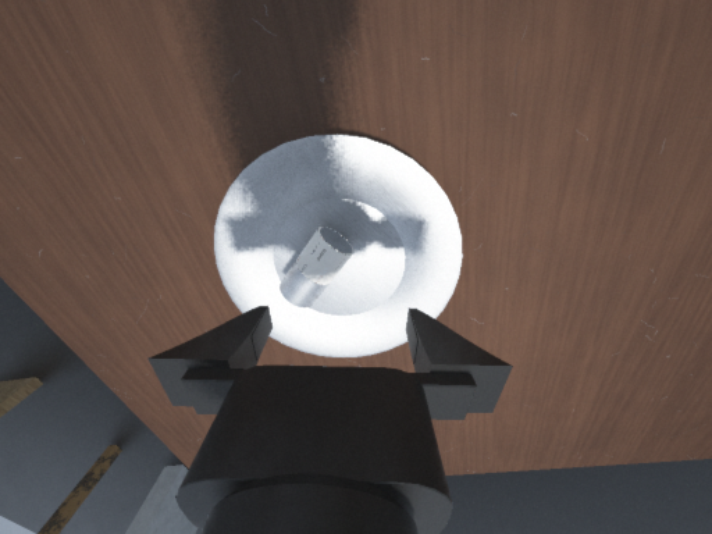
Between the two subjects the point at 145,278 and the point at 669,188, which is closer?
the point at 669,188

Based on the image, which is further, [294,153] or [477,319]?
[477,319]

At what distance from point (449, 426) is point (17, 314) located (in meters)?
2.251

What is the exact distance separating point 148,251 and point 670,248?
0.447 meters

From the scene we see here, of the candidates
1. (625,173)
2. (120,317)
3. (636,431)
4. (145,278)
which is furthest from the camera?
(636,431)

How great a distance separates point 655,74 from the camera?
0.156m

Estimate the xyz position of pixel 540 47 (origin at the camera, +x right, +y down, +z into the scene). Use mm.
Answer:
(111, -132, 152)

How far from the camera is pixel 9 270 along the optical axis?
0.235m

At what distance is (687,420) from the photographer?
317 mm

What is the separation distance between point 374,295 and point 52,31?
27.7 centimetres

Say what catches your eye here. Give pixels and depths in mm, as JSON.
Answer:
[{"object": "battery", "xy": [316, 267], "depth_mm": 184}, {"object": "plate", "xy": [360, 209], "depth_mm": 196}]

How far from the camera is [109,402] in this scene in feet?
5.705

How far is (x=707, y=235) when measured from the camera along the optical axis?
20.4cm

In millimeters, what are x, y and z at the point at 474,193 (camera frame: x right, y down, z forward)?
(91, -56, 193)

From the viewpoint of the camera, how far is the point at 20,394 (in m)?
1.546

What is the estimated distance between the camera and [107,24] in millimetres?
151

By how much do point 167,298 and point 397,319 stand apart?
22.4 cm

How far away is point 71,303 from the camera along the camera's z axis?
252 mm
